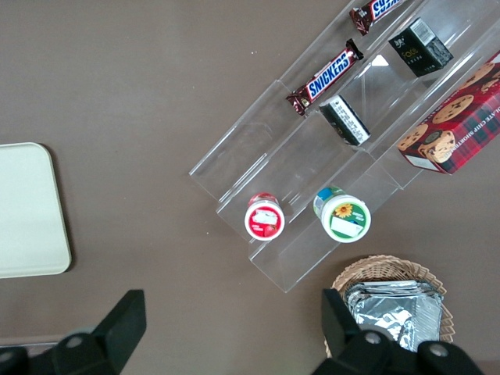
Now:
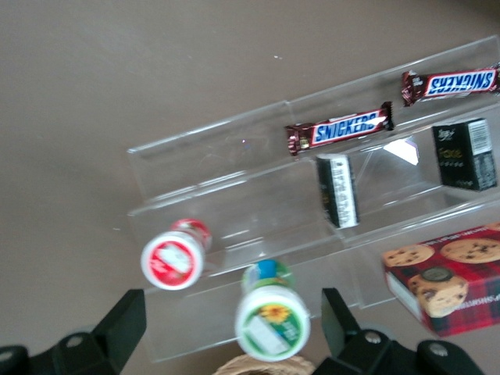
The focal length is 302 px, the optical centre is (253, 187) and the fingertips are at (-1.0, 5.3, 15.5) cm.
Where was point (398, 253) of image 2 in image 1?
[407, 138]
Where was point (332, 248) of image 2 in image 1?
[360, 159]
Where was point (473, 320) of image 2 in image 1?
[468, 151]
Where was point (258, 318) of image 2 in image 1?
[336, 217]
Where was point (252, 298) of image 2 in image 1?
[326, 209]
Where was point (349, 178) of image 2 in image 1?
[348, 108]
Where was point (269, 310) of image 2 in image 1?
[339, 210]
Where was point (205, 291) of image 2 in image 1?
[292, 232]
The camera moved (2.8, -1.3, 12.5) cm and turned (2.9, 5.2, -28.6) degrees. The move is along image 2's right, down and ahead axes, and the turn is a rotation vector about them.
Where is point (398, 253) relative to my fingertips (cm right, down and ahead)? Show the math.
Same point in image 1: (407, 138)
Lens distortion: small
Corrected for the turn = (407, 138) rotated by (-2.9, -5.2, 28.6) degrees = (376, 224)
Disparity in y = 224 - 253 = -29 px
Pixels from centre = 224 - 187 = 37 px
Depth = (focal length * move down - pixels from centre * move ahead) / disparity = (302 * (-1.3) - 37 * 12.5) / (-29) = (-392.6 - 462.5) / (-29) = -855.1 / (-29) = 29.5 cm
Right of the camera = (x - centre x) * depth / focal length = (398 - 253) * 29.5 / 302 = 14.2 cm
Down from the camera = (y - centre y) * depth / focal length = (253 - 187) * 29.5 / 302 = 6.4 cm
Offset = (right, down, depth) - fingertips = (14.2, 6.4, 29.5) - (-1.0, 5.3, 15.5) = (15.2, 1.1, 14.0) cm
Would closing now pinch that exact spot? no
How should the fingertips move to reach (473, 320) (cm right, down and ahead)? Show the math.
Same point in image 1: (468, 151)
Lens distortion: small
Corrected for the turn = (468, 151) rotated by (-2.9, -5.2, 28.6) degrees = (419, 262)
Disparity in y = 262 - 320 = -58 px
Pixels from centre = 262 - 187 = 75 px
Depth = (focal length * move down - pixels from centre * move ahead) / disparity = (302 * (-1.3) - 75 * 12.5) / (-58) = (-392.6 - 937.5) / (-58) = -1330.1 / (-58) = 22.9 cm
Right of the camera ~ 16.9 cm
Down from the camera ~ 10.2 cm
Offset = (right, down, depth) - fingertips = (16.9, 10.2, 22.9) - (-1.0, 5.3, 15.5) = (17.9, 4.9, 7.4) cm
Would closing now pinch that exact spot? no
